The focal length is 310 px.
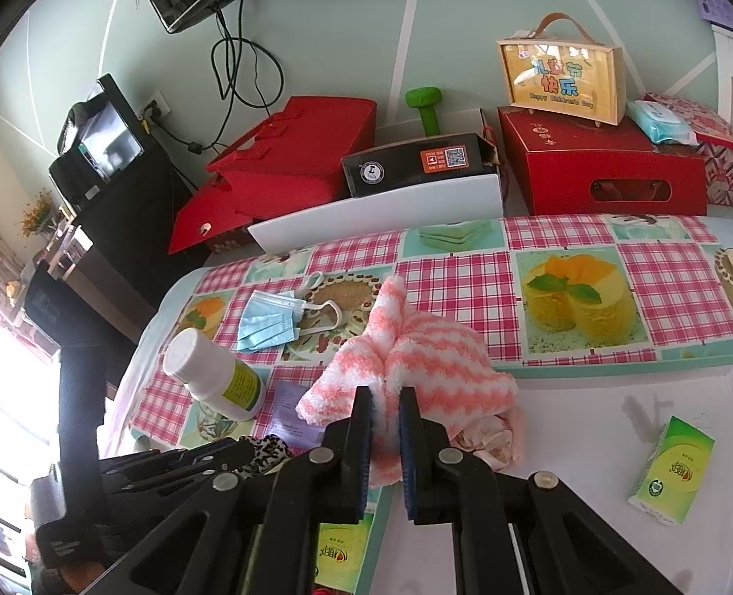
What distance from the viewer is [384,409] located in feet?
0.367

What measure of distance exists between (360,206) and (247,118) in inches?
18.98

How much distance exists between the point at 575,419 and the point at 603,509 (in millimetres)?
72

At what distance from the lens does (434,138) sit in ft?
1.147

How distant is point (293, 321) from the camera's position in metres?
0.324

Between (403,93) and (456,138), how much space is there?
0.302 m

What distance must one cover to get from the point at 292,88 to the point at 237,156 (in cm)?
26.1

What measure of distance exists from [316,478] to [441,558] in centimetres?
15.9

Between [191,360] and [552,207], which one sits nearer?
[191,360]

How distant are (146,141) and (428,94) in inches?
27.73

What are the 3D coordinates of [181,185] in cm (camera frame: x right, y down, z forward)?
(-50.8, -31.2, 70.7)

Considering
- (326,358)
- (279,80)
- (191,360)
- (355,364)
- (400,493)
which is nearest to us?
(355,364)

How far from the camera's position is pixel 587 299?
0.227 meters

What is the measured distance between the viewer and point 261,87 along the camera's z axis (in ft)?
1.882

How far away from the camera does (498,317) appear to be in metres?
0.255

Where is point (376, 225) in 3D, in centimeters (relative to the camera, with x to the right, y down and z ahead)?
(1.4, -10.2, 43.1)

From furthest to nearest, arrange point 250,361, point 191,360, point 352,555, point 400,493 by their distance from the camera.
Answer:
point 250,361 > point 191,360 > point 400,493 > point 352,555

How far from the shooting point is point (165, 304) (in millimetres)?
528

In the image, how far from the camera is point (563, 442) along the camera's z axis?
0.166 meters

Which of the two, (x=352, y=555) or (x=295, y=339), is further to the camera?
(x=295, y=339)

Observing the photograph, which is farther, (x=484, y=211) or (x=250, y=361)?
(x=484, y=211)

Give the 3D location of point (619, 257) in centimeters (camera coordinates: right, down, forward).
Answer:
(25.2, -4.4, 23.4)

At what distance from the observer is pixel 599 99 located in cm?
29.7
